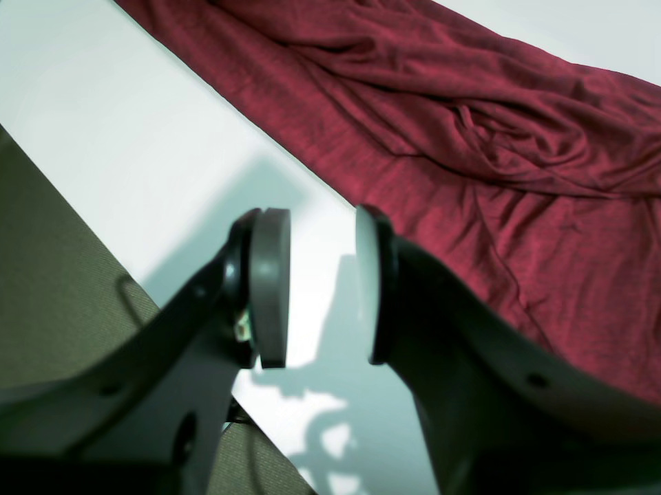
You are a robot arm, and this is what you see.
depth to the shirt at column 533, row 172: 26.3 centimetres.
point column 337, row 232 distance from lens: 27.9 centimetres.
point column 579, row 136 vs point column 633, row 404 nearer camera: Point column 633, row 404.
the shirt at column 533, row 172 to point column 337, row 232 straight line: 14.2 centimetres.
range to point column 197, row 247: 28.0 centimetres.
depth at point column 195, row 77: 31.1 centimetres.
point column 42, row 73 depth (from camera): 31.4 centimetres.
